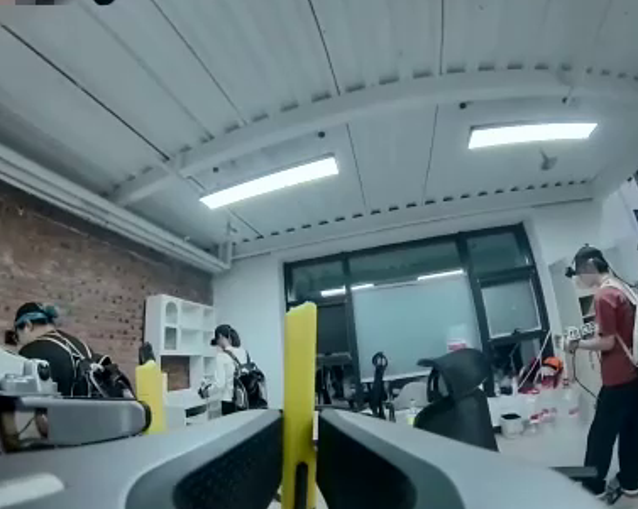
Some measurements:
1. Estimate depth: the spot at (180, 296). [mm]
That's 2991 mm.
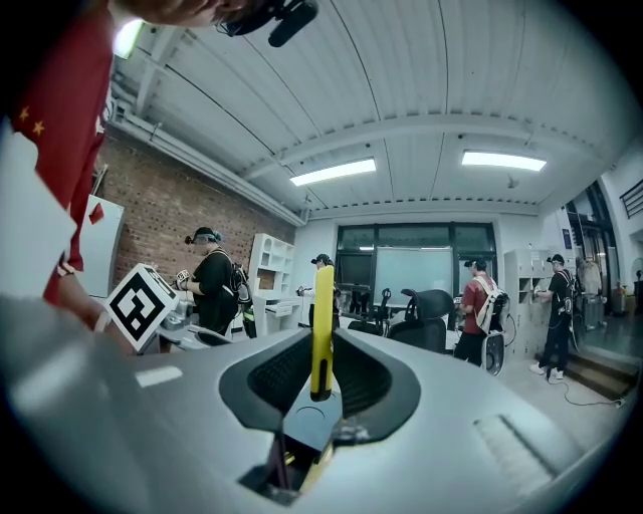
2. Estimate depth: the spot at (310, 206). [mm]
That's 3517 mm.
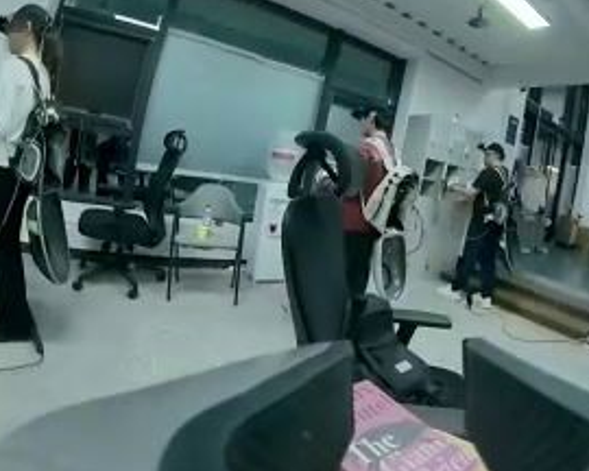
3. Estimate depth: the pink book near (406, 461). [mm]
That's 403 mm.
